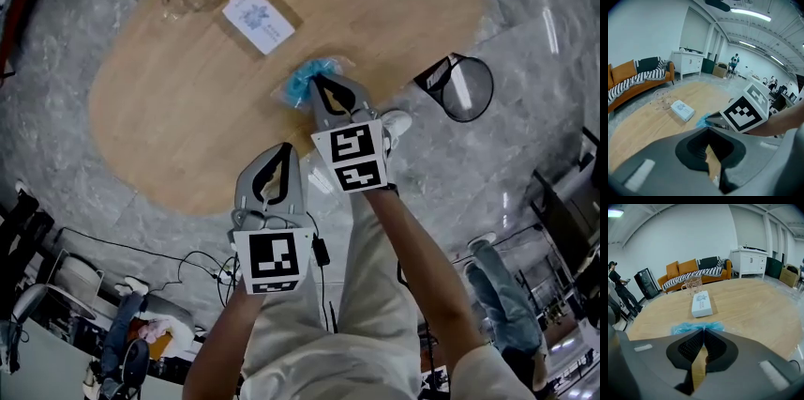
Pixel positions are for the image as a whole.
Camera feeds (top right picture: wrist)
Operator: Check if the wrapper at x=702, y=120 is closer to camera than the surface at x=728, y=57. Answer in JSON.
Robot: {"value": true}
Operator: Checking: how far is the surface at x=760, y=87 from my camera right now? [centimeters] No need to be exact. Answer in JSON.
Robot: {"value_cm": 147}
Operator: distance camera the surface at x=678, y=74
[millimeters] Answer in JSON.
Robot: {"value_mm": 1972}
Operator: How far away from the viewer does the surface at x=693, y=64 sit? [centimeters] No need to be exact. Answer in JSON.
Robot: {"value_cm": 171}
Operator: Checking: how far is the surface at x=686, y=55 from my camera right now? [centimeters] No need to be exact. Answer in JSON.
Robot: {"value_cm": 129}
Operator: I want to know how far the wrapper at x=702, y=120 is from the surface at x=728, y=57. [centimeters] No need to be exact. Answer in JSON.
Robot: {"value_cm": 590}
